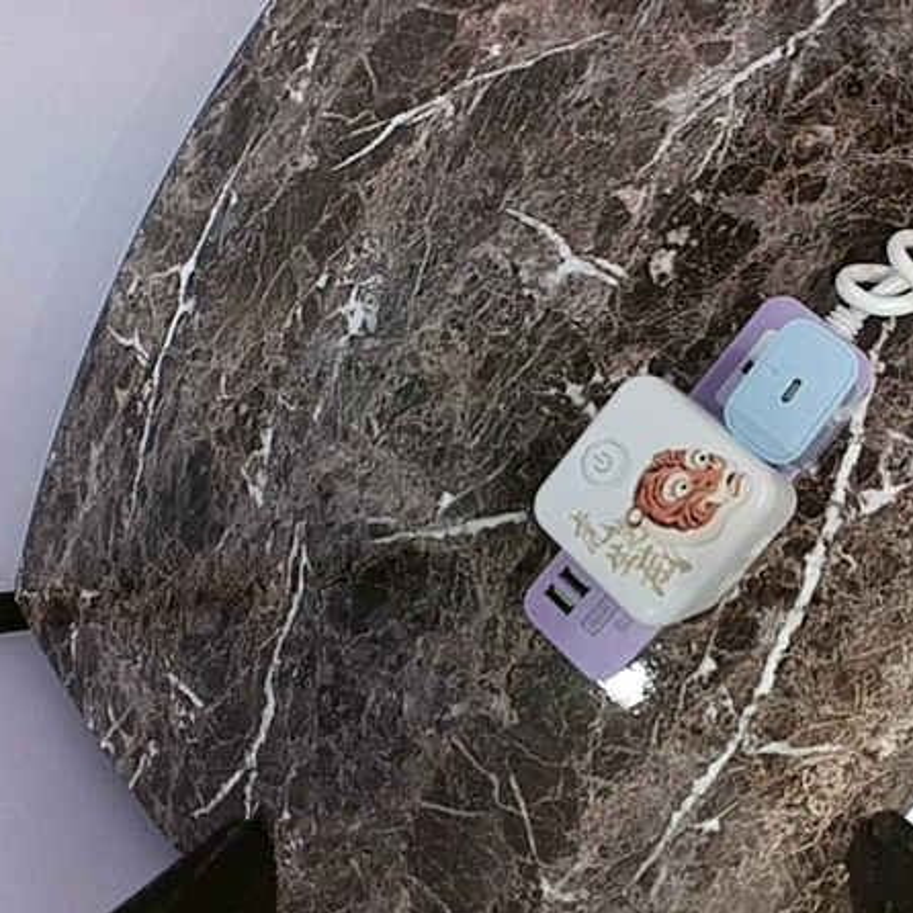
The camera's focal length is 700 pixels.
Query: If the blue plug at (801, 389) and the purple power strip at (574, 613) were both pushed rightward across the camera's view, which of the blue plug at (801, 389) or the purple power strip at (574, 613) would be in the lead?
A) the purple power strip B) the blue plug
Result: B
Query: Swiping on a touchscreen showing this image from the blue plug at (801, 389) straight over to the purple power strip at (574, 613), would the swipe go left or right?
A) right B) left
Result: B
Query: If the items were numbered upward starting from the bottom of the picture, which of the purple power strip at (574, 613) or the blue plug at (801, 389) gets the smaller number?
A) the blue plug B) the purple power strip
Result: B
